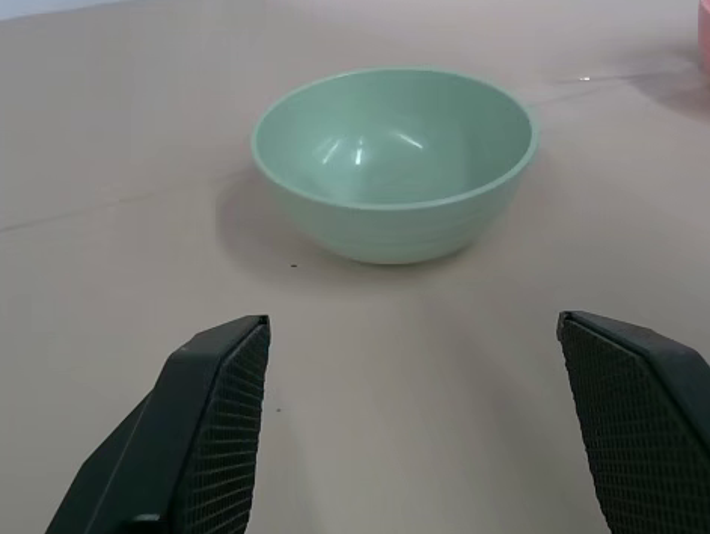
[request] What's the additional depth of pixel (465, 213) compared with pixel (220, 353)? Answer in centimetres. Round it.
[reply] 18 cm
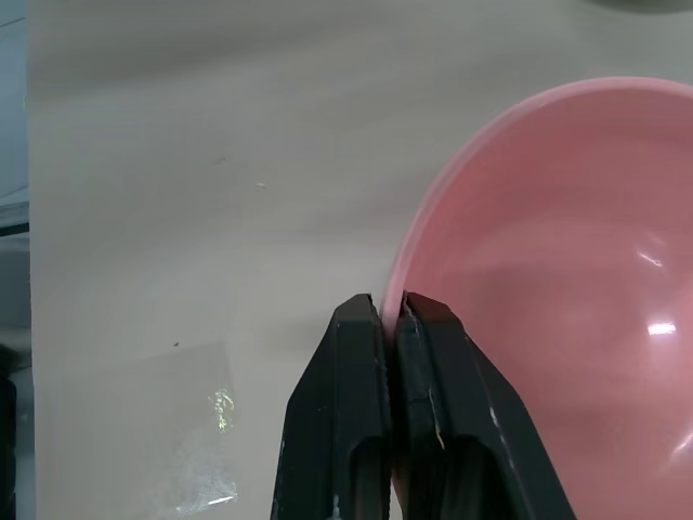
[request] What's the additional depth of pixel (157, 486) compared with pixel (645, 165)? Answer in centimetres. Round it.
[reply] 5 cm
